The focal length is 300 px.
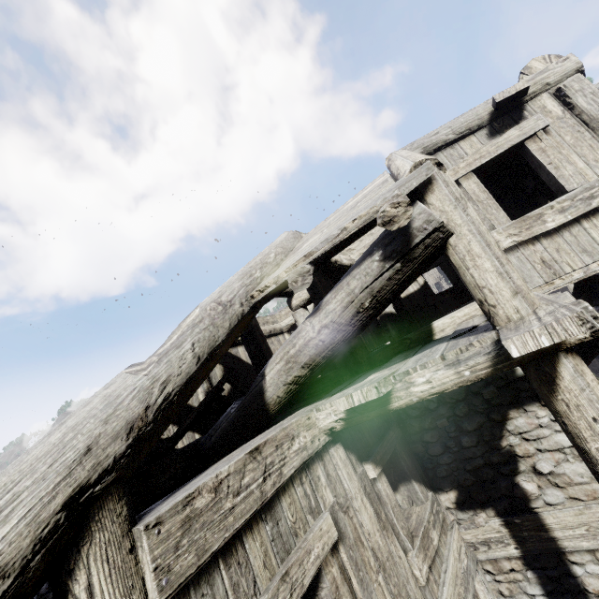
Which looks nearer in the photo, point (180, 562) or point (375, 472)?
point (180, 562)

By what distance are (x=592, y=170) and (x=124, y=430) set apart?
598 centimetres

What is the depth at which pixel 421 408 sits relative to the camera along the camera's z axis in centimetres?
503

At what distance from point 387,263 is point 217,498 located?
244cm

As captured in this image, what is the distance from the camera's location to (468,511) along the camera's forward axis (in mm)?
4676

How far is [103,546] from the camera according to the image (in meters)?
1.62

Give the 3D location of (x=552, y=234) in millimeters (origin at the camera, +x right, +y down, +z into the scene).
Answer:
(3563, -915, 4215)

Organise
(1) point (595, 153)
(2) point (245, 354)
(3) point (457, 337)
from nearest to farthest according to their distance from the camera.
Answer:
(3) point (457, 337) → (1) point (595, 153) → (2) point (245, 354)

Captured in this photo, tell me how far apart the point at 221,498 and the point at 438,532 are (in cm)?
367

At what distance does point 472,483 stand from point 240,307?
4.54m

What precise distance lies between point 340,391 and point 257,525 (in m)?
1.93

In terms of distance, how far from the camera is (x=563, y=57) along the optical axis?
409 cm

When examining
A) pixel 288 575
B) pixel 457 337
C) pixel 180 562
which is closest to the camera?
pixel 180 562

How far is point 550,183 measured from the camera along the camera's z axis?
439 cm

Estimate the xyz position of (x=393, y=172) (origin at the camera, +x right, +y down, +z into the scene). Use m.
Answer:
(1.28, -1.73, 4.07)

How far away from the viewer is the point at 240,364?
955cm

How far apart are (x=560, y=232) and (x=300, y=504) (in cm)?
481

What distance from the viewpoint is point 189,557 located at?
1.86 metres

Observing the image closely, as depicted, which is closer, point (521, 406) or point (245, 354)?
point (521, 406)

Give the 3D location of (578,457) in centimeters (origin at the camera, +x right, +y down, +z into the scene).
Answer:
(375, 212, 402)

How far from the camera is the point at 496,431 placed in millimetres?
4488

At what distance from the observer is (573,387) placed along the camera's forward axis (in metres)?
2.35

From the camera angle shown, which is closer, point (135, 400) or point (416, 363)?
point (135, 400)
